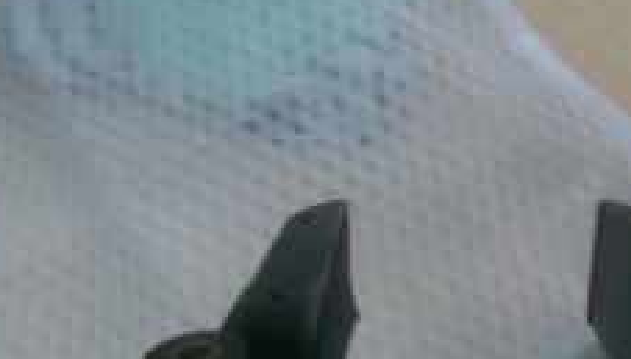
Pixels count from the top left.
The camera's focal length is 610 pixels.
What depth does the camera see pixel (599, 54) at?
200 millimeters

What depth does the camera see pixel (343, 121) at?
193 millimeters

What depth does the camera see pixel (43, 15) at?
223 millimeters

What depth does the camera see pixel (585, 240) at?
168 millimeters

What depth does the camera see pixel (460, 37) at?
204 millimeters

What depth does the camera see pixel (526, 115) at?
188 millimeters

